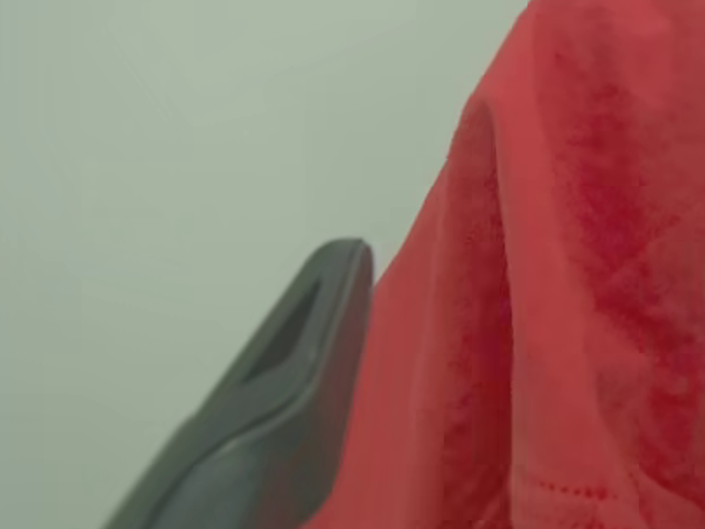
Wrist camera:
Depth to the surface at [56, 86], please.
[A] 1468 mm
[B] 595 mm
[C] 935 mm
B

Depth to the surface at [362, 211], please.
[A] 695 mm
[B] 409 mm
A

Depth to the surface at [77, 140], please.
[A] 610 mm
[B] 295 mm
A

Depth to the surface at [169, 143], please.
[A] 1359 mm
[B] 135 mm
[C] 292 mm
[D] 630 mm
D

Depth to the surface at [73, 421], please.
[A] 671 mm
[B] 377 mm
A

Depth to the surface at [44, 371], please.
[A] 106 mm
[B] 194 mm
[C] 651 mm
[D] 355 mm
C

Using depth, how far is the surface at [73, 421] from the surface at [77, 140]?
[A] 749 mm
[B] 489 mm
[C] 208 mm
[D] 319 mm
C

